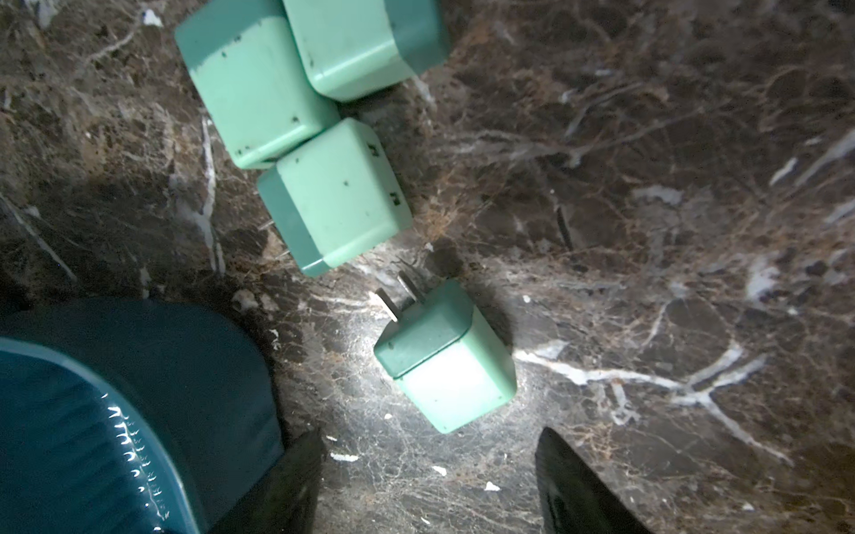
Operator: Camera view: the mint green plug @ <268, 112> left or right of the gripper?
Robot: Left
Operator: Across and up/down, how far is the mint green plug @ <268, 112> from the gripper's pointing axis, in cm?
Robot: Left: 5.5 cm and up: 8.8 cm
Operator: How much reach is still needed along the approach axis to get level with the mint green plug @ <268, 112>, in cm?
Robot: 5.3 cm
